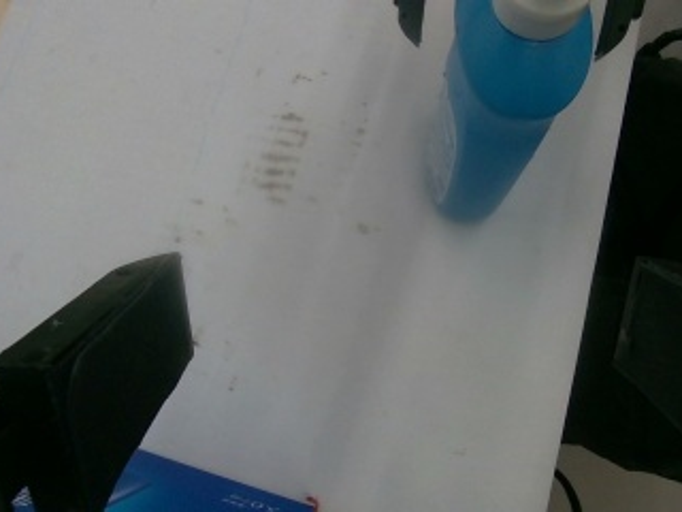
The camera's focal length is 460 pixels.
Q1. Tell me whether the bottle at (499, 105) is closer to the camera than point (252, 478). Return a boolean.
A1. true

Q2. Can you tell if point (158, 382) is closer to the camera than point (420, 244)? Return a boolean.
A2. true

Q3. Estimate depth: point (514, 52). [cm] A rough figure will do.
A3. about 17 cm

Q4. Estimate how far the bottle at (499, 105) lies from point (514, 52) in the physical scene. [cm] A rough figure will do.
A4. about 2 cm

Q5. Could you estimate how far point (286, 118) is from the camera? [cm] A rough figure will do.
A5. about 35 cm

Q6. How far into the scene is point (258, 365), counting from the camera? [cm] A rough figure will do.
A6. about 32 cm

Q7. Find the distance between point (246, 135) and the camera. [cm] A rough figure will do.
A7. about 35 cm

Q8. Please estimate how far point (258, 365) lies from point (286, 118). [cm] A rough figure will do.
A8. about 18 cm

